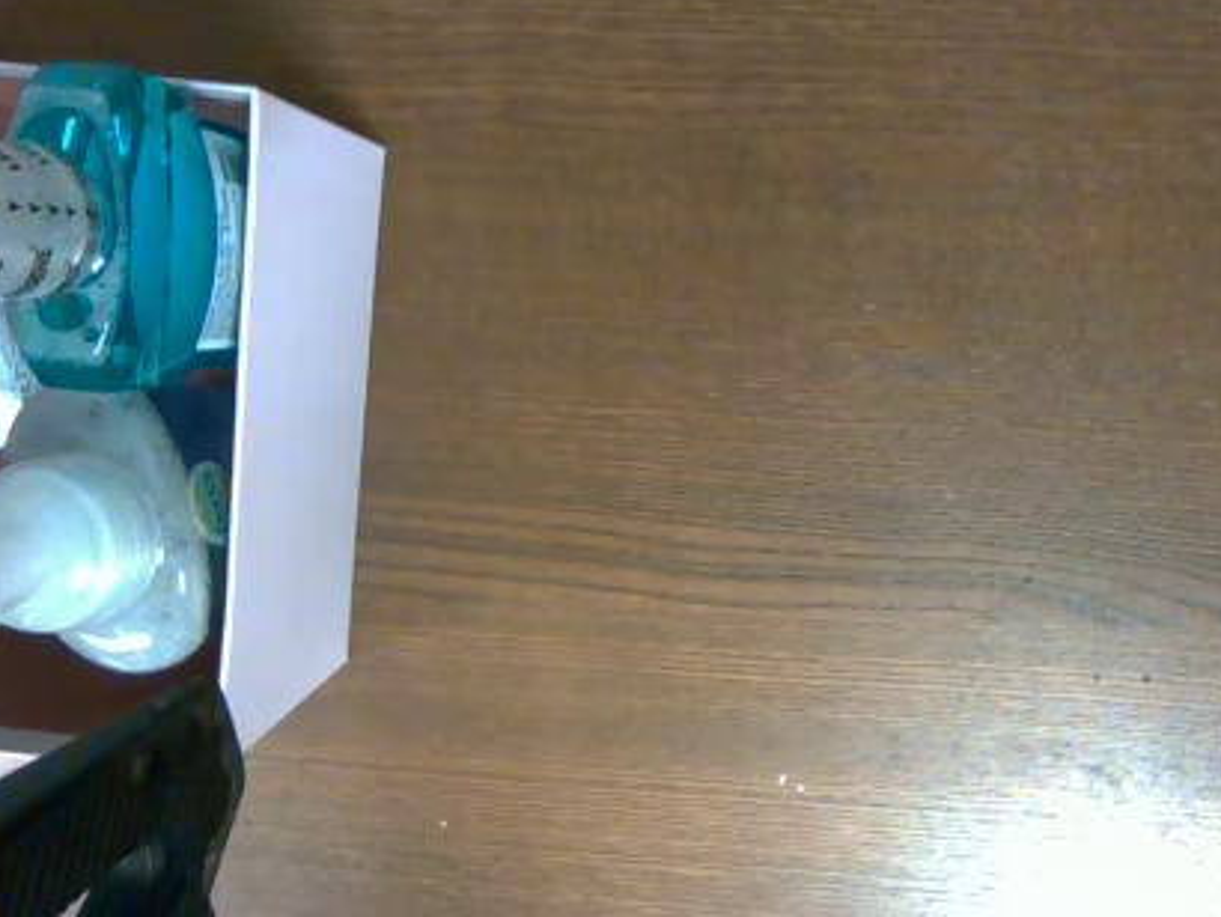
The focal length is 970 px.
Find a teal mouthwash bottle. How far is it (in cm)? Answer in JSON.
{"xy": [75, 218], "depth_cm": 20.6}
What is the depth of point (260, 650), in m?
0.27
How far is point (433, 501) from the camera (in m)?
0.35
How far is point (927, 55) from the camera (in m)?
0.34
